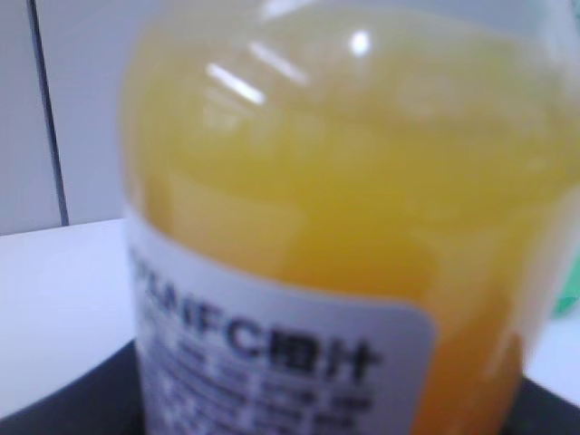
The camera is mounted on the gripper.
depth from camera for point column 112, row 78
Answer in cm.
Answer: The camera is 23 centimetres from point column 112, row 78.
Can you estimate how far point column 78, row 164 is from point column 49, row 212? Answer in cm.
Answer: 3 centimetres or so.
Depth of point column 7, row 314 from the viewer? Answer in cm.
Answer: Its depth is about 17 centimetres.
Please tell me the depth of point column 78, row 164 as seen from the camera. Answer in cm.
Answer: 24 centimetres or so.
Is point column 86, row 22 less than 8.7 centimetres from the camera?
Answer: no
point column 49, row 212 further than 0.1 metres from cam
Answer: yes
